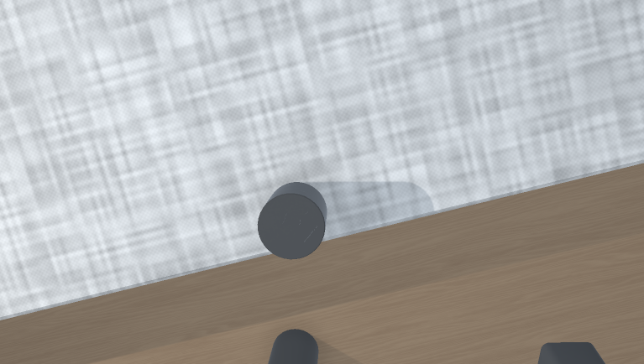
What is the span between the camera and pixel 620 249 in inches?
39.35

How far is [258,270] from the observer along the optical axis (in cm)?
102.9

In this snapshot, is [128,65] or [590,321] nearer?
[128,65]

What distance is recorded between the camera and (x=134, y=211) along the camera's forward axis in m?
0.249

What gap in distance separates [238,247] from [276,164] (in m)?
0.043

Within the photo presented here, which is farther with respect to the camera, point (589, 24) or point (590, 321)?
point (590, 321)

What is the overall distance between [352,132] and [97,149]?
0.116 metres

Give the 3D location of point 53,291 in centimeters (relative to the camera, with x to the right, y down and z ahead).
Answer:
(-12.8, 5.2, 25.6)

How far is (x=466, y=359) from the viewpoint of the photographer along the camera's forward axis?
3.420 ft

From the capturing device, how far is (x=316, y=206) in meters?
0.215

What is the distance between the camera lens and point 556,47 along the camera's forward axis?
0.232m

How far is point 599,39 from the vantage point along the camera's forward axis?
9.07 inches

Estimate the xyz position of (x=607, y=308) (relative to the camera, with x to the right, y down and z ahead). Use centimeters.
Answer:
(53.6, 23.7, 101.8)

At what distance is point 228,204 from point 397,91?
3.60 inches

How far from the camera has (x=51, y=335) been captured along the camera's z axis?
1.063m

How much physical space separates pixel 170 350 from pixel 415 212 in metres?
0.937
